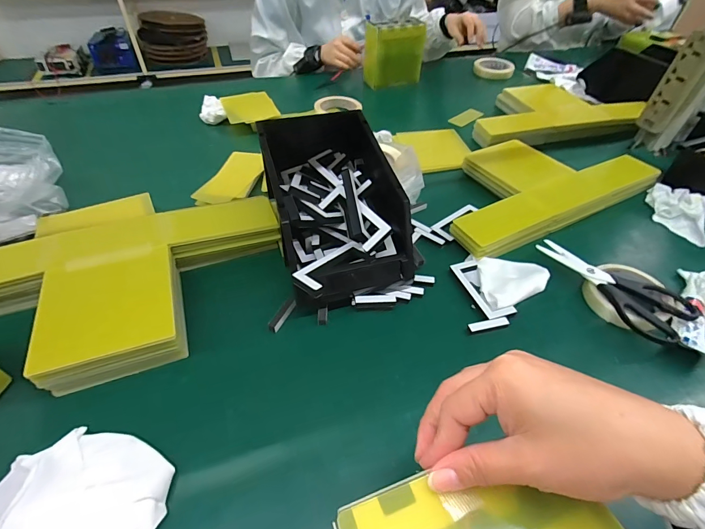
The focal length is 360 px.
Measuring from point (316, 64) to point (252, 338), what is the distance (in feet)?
2.872

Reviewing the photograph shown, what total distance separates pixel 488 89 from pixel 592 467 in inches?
45.18

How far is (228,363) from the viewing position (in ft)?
1.356

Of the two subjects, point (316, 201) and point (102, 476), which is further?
point (316, 201)

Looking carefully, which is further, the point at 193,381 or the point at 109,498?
the point at 193,381

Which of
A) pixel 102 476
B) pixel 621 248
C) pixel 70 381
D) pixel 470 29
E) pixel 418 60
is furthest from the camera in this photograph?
pixel 418 60

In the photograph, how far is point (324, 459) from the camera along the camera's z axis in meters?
0.343

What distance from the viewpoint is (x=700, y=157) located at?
2.067 ft

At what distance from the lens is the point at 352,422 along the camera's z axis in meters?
0.369

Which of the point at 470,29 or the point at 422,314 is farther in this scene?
the point at 470,29

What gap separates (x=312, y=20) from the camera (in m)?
1.007

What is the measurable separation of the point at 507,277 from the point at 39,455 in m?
0.553

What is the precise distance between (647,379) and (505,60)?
3.191ft

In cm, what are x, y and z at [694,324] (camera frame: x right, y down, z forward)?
(41.9, 7.3, 44.8)

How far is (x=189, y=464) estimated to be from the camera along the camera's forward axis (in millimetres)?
335

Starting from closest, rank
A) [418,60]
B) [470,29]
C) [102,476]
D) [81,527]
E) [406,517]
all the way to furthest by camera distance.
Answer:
[406,517] → [81,527] → [102,476] → [470,29] → [418,60]

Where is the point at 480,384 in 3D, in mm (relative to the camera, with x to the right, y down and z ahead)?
(69, 65, 197)

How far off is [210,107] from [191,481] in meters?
0.751

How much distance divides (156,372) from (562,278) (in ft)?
1.722

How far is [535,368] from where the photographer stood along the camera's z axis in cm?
19.1

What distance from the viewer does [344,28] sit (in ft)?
3.379

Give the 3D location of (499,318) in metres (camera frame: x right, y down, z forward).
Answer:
(0.181, 0.066, 0.450)

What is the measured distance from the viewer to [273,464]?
33.8 cm
